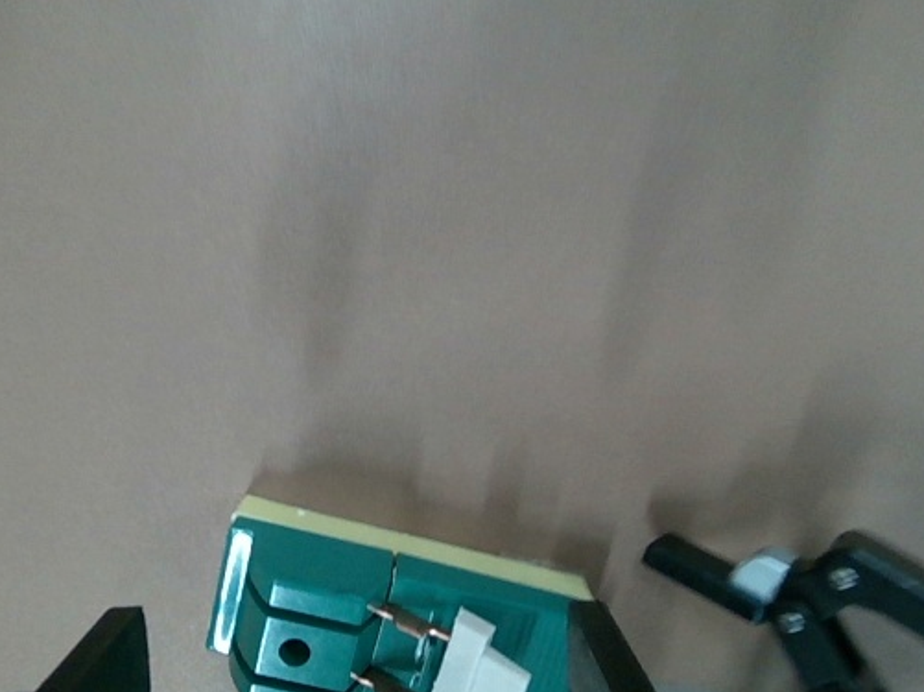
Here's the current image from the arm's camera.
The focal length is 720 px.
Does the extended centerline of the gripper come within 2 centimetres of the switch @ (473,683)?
no
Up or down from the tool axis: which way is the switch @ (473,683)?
down
